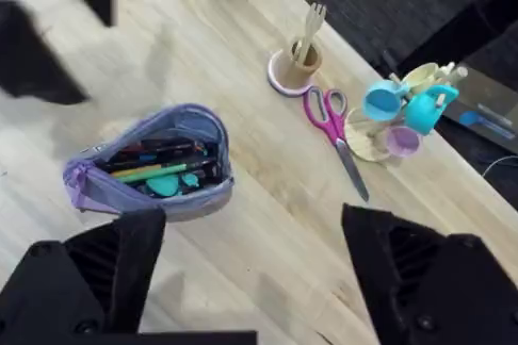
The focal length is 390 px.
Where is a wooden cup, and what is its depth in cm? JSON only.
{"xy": [294, 74], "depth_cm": 59.5}
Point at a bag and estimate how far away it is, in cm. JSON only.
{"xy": [188, 121], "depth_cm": 51.2}
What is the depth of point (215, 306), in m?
0.540
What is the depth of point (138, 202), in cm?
47.7
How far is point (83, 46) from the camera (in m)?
0.570
